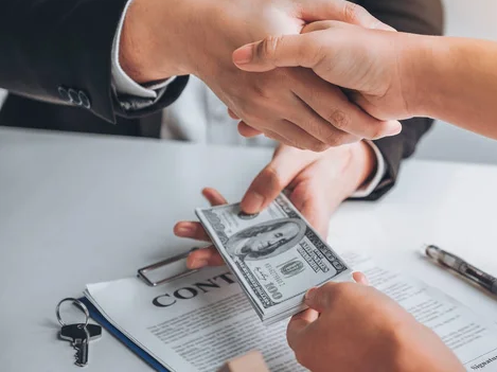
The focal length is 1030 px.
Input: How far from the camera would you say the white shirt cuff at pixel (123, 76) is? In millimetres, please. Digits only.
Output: 941
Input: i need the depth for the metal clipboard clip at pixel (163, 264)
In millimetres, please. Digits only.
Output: 838
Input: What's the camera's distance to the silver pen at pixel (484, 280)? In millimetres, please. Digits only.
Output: 825
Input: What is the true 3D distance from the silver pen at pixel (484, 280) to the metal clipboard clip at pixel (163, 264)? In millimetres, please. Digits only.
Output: 261
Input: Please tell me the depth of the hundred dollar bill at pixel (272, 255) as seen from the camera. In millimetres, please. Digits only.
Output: 823
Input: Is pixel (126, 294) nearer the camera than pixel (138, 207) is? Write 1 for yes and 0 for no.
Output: 1
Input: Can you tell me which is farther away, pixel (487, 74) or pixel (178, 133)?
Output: pixel (178, 133)
